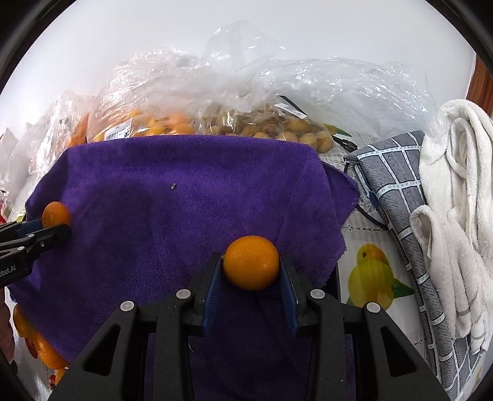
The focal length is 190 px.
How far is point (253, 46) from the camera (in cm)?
14.7
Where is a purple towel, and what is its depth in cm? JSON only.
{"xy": [142, 236], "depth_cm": 13.6}
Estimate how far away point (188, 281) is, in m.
0.118
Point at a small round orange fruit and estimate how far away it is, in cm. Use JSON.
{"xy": [250, 263], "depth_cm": 10.0}
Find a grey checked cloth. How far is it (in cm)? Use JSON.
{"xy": [385, 166], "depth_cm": 15.0}
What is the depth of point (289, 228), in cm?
13.8
